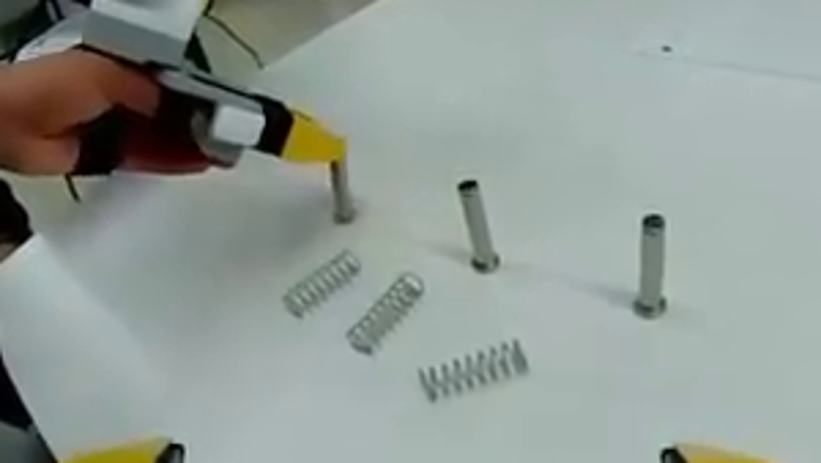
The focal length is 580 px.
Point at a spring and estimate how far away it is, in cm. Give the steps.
Location: (502, 363)
Edges: (423, 388), (524, 354)
Size in pixels = sqrt((524 - 423)^2 + (388 - 354)^2) = 107 px
Real size: about 5.3 cm
Depth = focal length * real size / size in pixels = 580 * 5.3 / 107 = 28.7 cm
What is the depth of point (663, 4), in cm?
62.3
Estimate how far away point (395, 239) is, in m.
0.383
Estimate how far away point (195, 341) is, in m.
0.346
